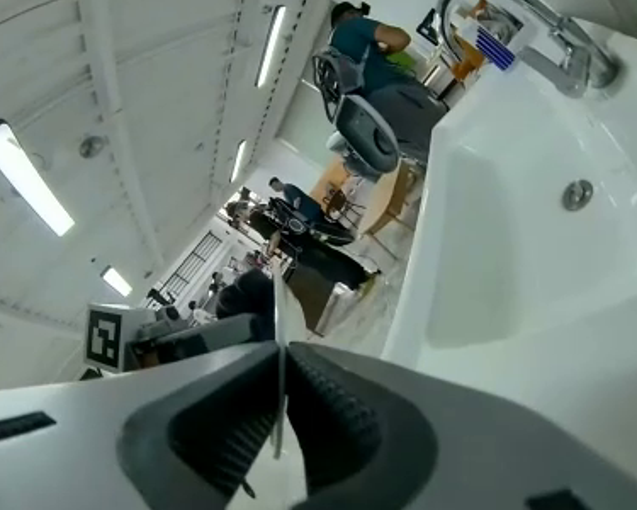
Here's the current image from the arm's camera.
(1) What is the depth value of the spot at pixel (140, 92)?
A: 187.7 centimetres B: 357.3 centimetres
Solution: A: 187.7 centimetres
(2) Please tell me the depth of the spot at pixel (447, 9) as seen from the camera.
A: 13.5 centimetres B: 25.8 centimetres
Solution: B: 25.8 centimetres
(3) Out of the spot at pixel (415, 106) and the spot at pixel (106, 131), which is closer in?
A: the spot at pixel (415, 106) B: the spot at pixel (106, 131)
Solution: A: the spot at pixel (415, 106)
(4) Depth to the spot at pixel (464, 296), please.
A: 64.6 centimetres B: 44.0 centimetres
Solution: B: 44.0 centimetres
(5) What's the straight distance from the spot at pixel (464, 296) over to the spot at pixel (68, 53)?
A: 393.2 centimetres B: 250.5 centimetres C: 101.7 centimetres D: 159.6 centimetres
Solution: B: 250.5 centimetres
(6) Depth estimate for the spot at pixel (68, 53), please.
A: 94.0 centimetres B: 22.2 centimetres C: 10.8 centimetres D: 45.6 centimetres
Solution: A: 94.0 centimetres
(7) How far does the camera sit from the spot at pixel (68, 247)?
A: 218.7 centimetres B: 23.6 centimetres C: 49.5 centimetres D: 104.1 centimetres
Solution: A: 218.7 centimetres
